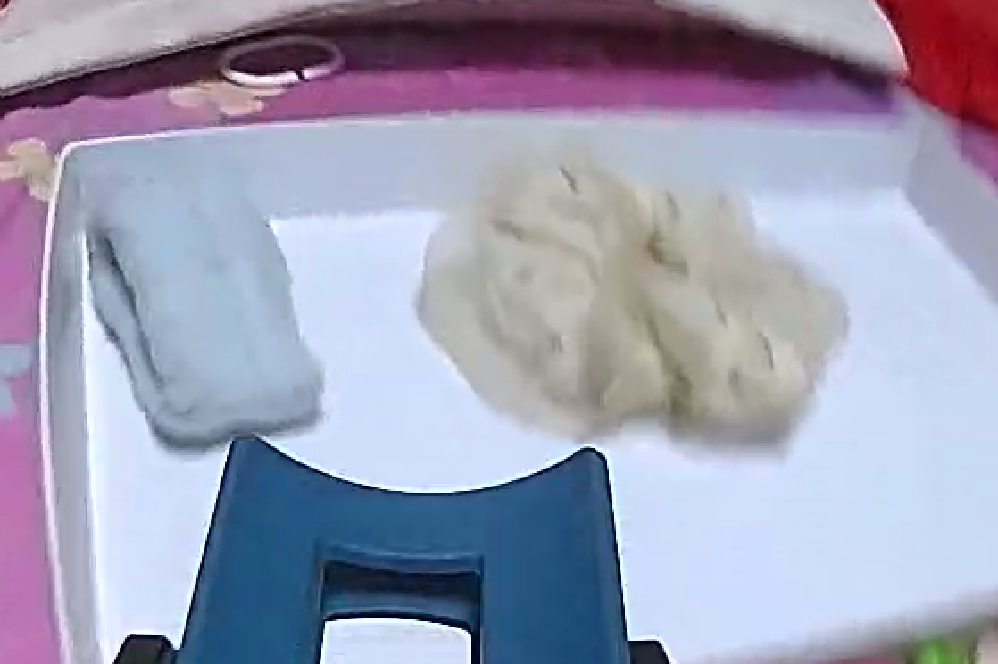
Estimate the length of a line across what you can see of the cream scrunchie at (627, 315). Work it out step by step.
True span ≈ 12.1 cm
Opposite edges: (427, 253), (825, 367)
Apparent span = √((825 - 427)² + (367 - 253)²) = 414 px
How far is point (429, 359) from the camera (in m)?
0.318
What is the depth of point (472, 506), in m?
0.130
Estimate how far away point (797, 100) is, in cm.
47.1
